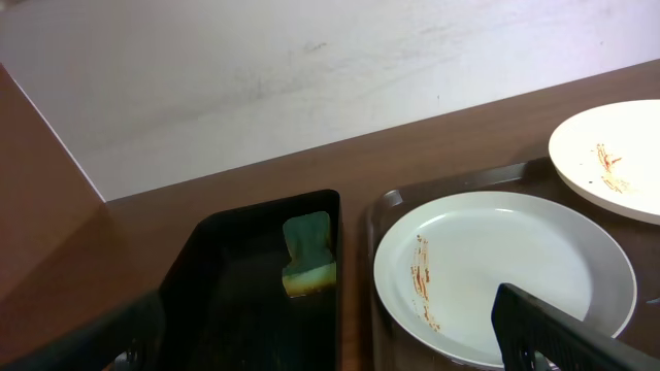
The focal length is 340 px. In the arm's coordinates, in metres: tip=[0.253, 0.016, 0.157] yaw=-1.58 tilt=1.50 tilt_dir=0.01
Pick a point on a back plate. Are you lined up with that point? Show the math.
Back plate: at (608, 155)
Where the gripper would land if lowered straight down: below the image
Error right in the image ~ 0.264 m
Error up in the image ~ 0.255 m
Image right, in the arm's axes = (cos(yaw), sin(yaw)) = (cos(-1.58), sin(-1.58)) = (-0.009, -1.000)
Image up, in the arm's axes = (-sin(yaw), cos(yaw)) = (1.000, -0.009)
Move = error right * image right + error up * image up = 0.264 * (-0.009, -1.000) + 0.255 * (1.000, -0.009) = (0.253, -0.266) m
Target = tip + move = (0.253, 0.016) + (0.253, -0.266) = (0.506, -0.250) m
Length of the move = sqrt(0.253**2 + (-0.266)**2) = 0.367 m
Lined up (within 0.02 m)? 0.367 >= 0.02, so no
